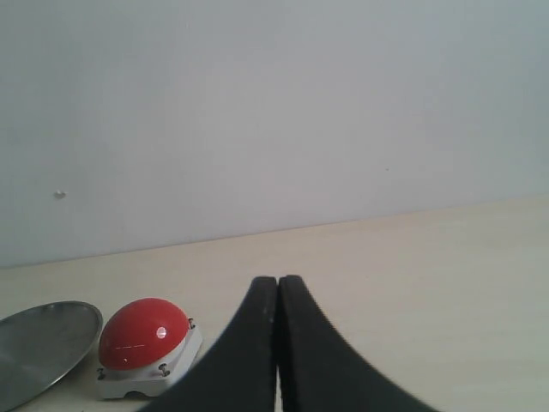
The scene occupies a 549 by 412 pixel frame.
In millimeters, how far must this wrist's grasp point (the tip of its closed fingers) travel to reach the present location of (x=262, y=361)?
45

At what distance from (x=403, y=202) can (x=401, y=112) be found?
0.14m

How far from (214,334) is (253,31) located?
395mm

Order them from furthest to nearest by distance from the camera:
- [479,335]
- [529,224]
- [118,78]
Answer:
[118,78] > [529,224] > [479,335]

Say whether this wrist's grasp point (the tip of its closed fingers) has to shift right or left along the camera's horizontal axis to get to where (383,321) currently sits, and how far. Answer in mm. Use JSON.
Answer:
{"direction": "right", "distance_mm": 115}

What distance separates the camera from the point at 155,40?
596 millimetres

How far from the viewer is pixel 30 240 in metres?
0.75

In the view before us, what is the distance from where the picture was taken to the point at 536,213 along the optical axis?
60.0cm

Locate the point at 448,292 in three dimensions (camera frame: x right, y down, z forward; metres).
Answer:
(0.194, 0.113, 0.471)

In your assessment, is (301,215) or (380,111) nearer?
(380,111)

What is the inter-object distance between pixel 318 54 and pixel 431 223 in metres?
0.29

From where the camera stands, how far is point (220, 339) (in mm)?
84

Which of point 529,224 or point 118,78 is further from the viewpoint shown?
point 118,78

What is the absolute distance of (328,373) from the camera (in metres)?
0.07

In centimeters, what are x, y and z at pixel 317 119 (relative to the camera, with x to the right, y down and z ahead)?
(6.6, -10.3, 62.4)

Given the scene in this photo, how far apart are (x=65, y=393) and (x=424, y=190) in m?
0.54

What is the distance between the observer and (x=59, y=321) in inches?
21.88

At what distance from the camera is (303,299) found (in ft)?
0.33

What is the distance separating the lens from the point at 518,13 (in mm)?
548

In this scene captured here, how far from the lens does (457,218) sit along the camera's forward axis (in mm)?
627

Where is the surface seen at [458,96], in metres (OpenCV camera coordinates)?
(0.259, -0.130, 0.596)

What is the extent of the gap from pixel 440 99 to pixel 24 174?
65.8 cm

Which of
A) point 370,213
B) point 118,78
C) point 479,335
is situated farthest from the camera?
point 370,213

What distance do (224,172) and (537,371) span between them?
46.9 cm

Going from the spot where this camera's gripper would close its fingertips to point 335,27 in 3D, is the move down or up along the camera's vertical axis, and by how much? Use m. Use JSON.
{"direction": "up", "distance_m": 0.252}

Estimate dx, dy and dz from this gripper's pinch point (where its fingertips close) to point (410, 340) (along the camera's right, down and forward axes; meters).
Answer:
(0.132, 0.112, 0.292)

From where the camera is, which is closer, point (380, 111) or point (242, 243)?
point (380, 111)
